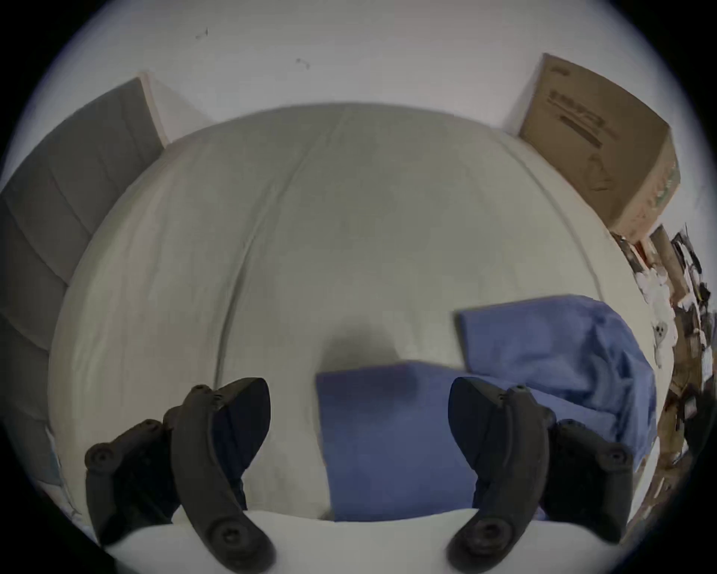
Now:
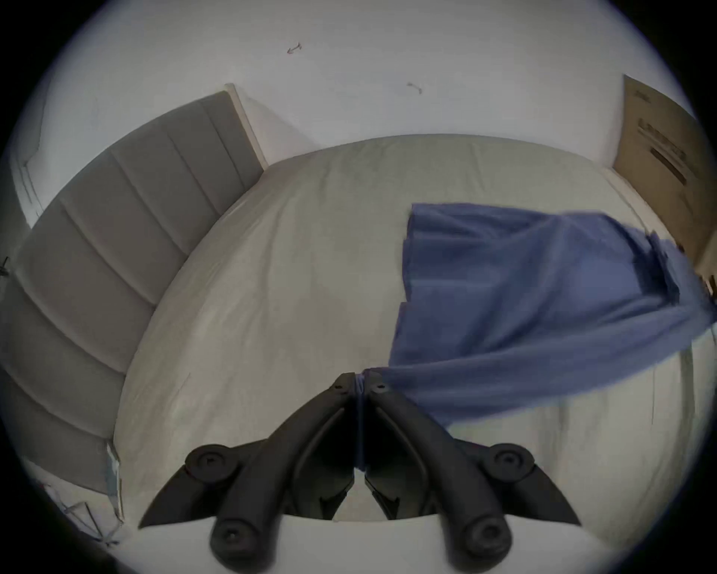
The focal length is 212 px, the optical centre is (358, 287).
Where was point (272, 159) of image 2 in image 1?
[172, 136]
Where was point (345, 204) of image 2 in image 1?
[203, 170]
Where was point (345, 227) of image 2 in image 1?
[194, 188]
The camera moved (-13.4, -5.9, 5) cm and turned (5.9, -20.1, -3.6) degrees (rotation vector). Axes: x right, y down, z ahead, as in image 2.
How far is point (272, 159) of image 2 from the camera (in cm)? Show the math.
In image 1: (172, 136)
Lens distortion: too large to triangulate
Depth: about 69.1 cm
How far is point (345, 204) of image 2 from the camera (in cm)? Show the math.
In image 1: (203, 170)
Lens distortion: too large to triangulate
Depth: about 33.6 cm
